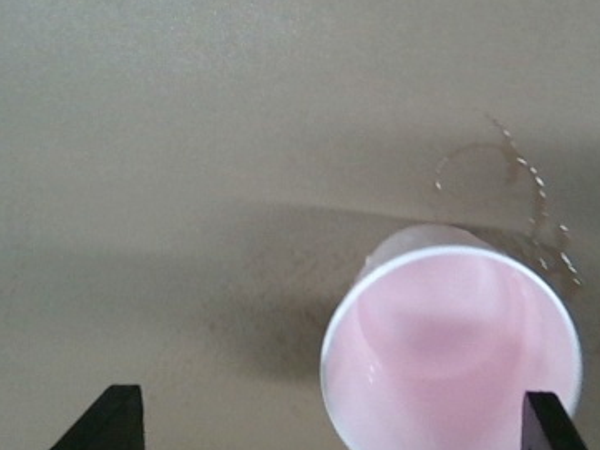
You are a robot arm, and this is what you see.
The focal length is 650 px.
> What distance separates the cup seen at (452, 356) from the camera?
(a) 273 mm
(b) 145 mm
a
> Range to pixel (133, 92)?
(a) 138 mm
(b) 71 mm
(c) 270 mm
c
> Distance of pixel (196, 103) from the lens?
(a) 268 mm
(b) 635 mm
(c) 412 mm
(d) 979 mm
a
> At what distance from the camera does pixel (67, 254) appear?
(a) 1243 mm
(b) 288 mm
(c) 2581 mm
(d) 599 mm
b
